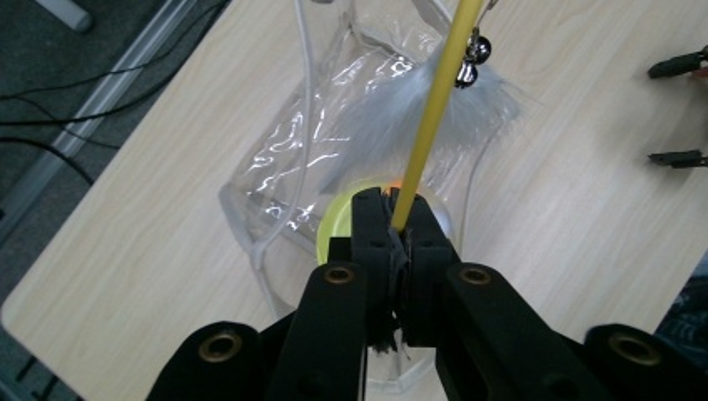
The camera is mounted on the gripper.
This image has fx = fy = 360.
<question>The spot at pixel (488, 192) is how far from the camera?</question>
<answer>Approximately 399 millimetres</answer>
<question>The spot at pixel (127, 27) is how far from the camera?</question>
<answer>Approximately 1125 millimetres</answer>
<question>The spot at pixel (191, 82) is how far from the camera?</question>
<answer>Approximately 432 millimetres</answer>
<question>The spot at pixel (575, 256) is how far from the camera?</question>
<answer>Approximately 386 millimetres</answer>
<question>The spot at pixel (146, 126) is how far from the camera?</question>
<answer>Approximately 431 millimetres</answer>
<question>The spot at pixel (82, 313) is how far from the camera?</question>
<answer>Approximately 413 millimetres</answer>
